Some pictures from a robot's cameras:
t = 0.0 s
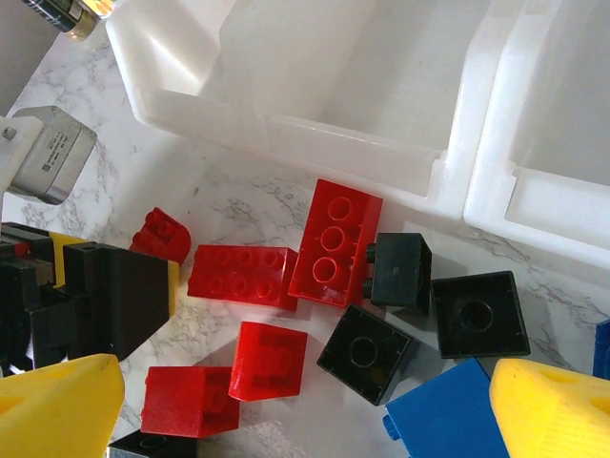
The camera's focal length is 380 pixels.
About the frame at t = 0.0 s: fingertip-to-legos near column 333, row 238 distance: 10.3cm
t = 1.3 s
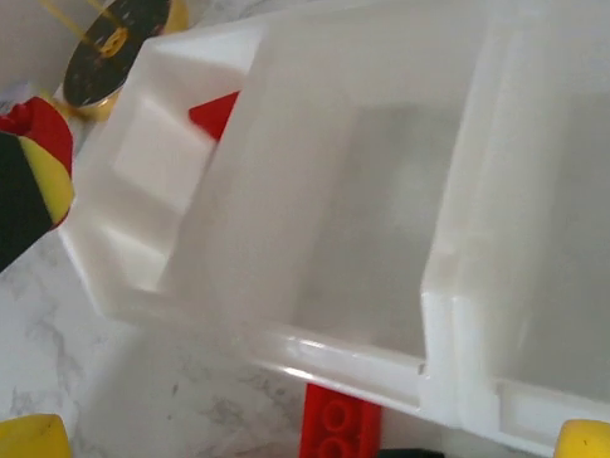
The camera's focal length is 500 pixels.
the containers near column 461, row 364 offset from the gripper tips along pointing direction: 7.1cm
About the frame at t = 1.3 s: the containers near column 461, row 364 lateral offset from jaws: right by 5.1cm
